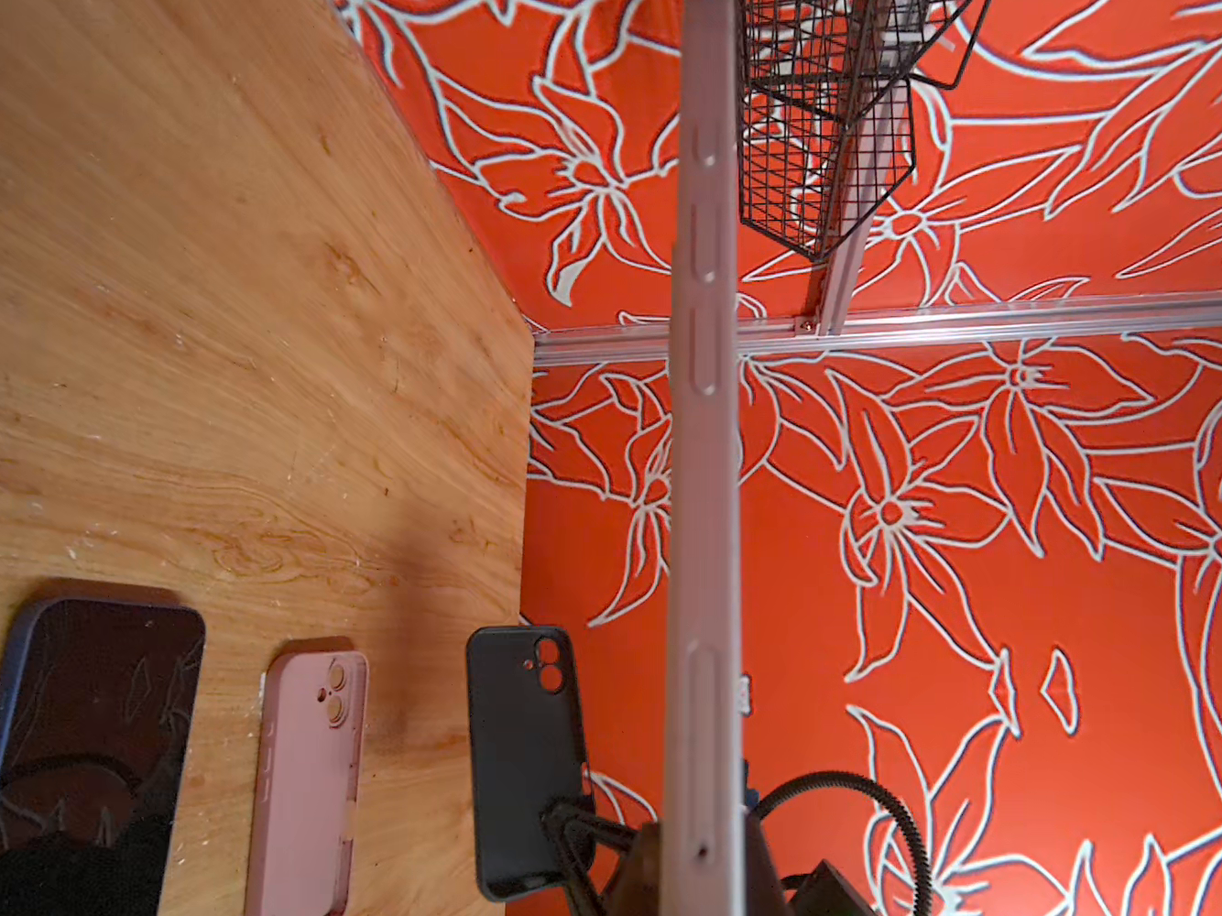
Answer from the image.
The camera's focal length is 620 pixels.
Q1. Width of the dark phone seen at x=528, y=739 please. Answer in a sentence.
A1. Side to side, the width of the dark phone seen at x=528, y=739 is about 0.083 m.

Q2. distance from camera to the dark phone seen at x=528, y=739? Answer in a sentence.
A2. The distance from the camera to the dark phone seen at x=528, y=739 is 0.434 m.

